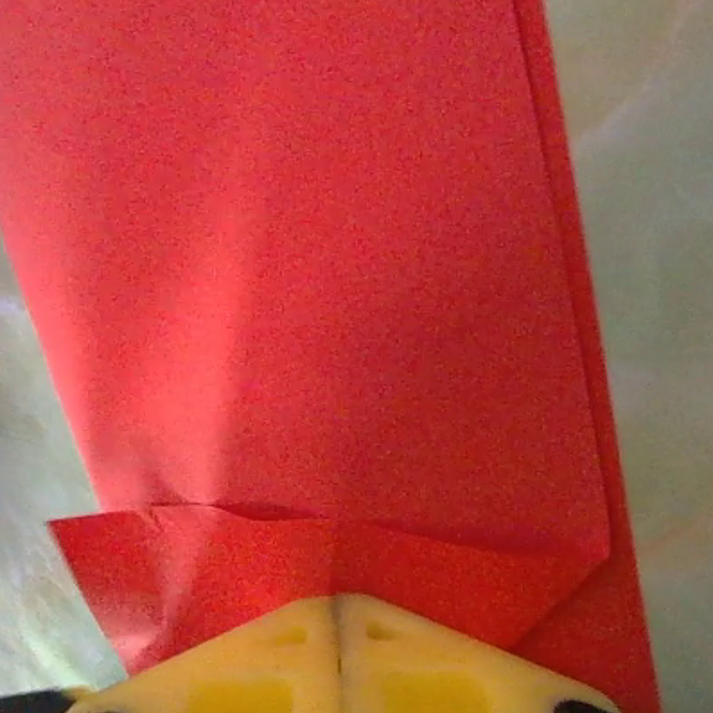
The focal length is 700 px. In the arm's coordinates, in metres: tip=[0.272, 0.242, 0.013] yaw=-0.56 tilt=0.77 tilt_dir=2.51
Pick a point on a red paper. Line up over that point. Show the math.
Red paper: at (270, 146)
Where the gripper would land: (348, 620)
Offset right in the picture ~ -0.008 m
Offset up in the picture ~ 0.061 m
Picture right, in the arm's axes = (cos(yaw), sin(yaw)) = (cos(-0.56), sin(-0.56)) = (0.847, -0.531)
Picture up, in the arm's axes = (-sin(yaw), cos(yaw)) = (0.531, 0.847)
Move = offset right * picture right + offset up * picture up = -0.008 * (0.847, -0.531) + 0.061 * (0.531, 0.847) = (0.026, 0.056) m
New position = tip + move = (0.272, 0.242) + (0.026, 0.056) = (0.298, 0.298) m
Distance to move = sqrt(0.026**2 + 0.056**2) = 0.062 m
Lined up to begin with (within 0.02 m)? 0.062 >= 0.02, so no
